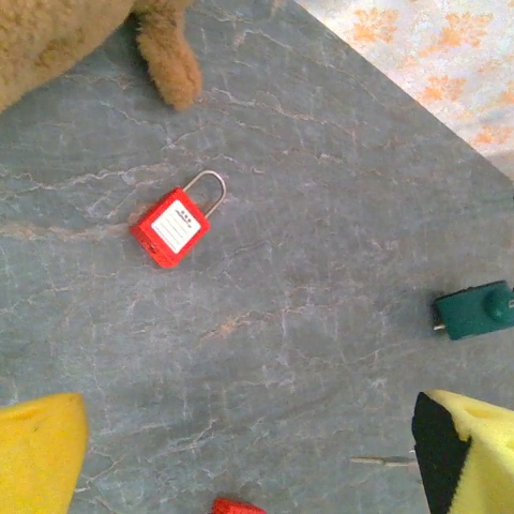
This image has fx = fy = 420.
<question>What vertical offset, in the gripper frame, lies between the brown teddy bear near (x=34, y=43) and the gripper's approach axis? A rough figure will do. Tell me briefly.</question>
<answer>77 millimetres up in the wrist view.</answer>
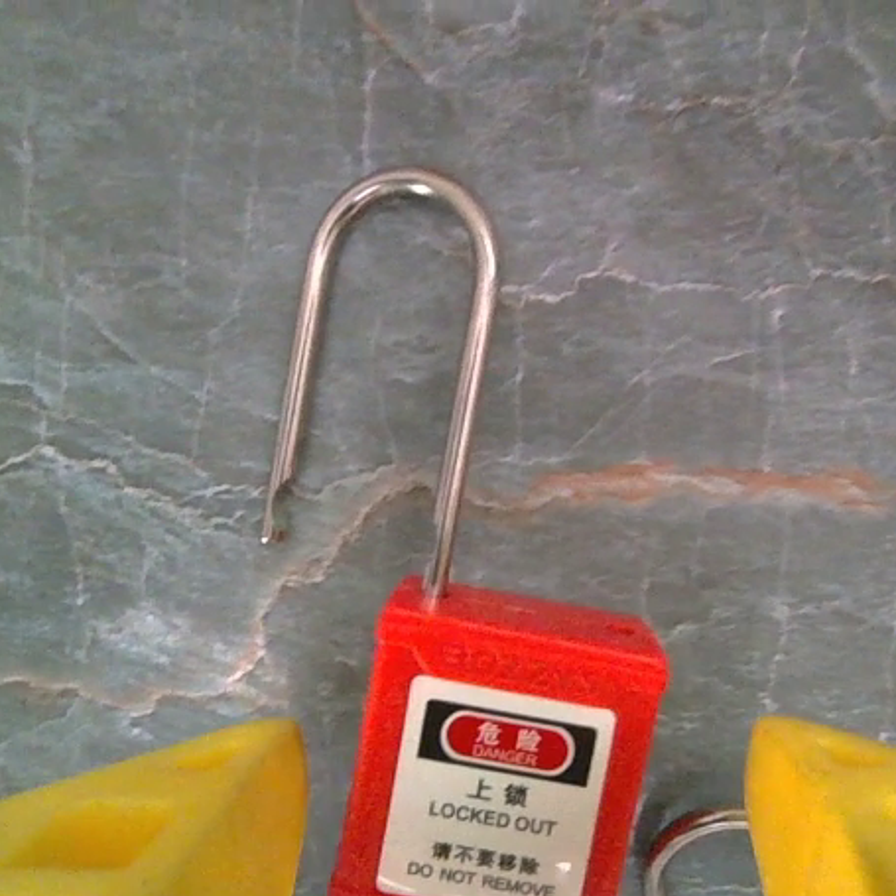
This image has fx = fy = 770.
<question>What vertical offset, in the gripper frame, lies between the padlock near (x=503, y=680) and the gripper's approach axis? A rough figure will do. Tell me briefly.</question>
<answer>5 millimetres up in the wrist view.</answer>
